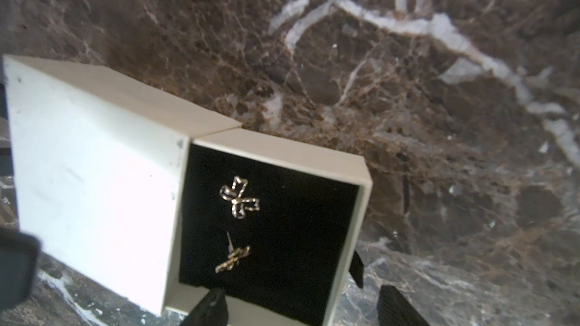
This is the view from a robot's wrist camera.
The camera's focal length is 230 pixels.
How far do I shift left or right to line up with the box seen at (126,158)? Round it. -> left 6 centimeters
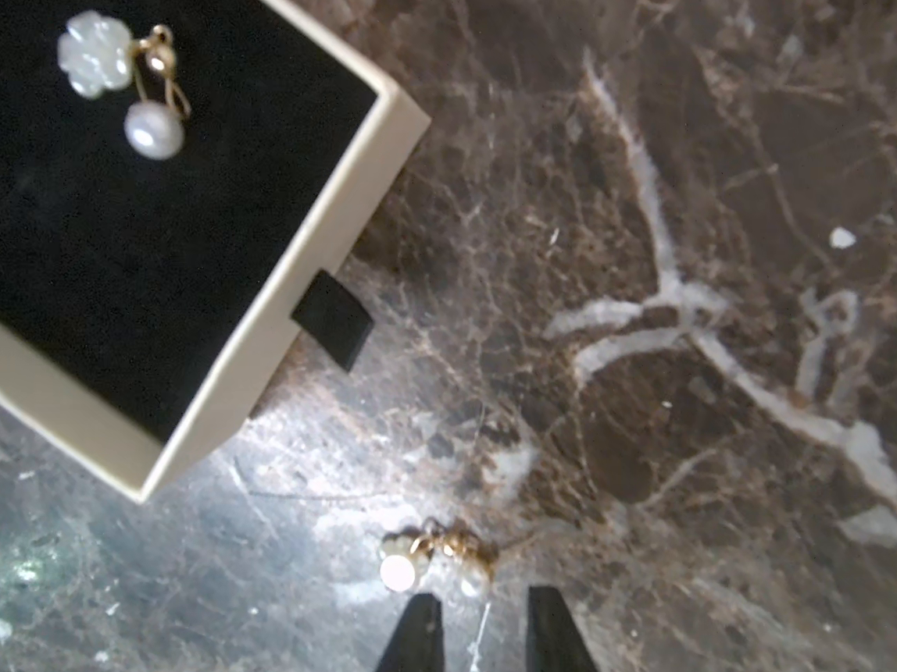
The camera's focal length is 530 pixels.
How far do I shift left or right to line up with the pearl earring? Round it. -> left 6 centimeters
